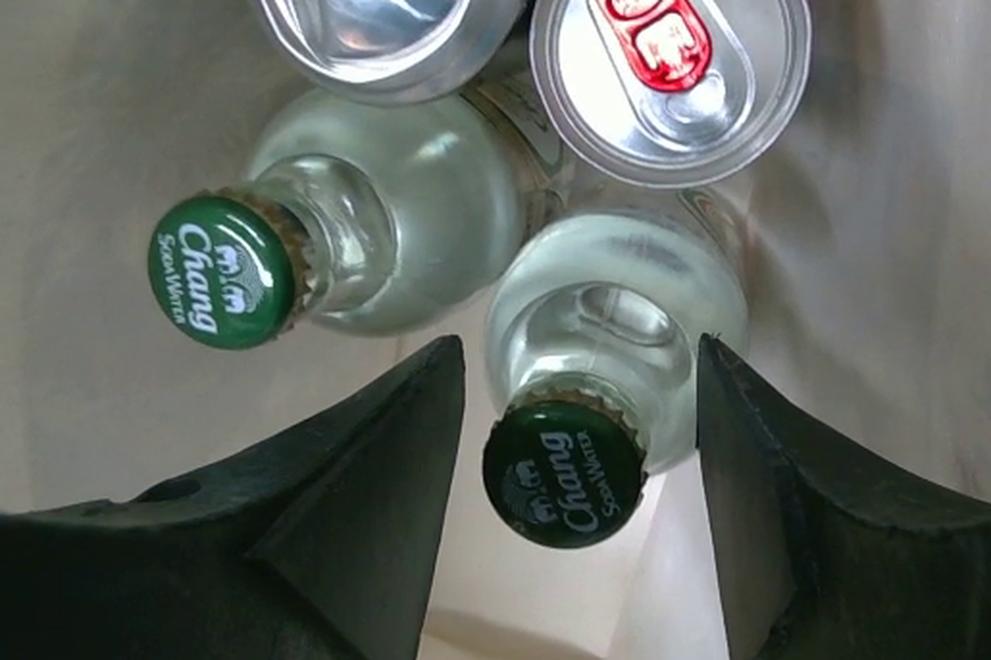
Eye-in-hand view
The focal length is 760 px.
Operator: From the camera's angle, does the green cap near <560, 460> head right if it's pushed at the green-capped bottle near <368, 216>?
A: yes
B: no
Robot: B: no
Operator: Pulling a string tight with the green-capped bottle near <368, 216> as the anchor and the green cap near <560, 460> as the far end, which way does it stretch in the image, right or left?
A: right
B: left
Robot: A: right
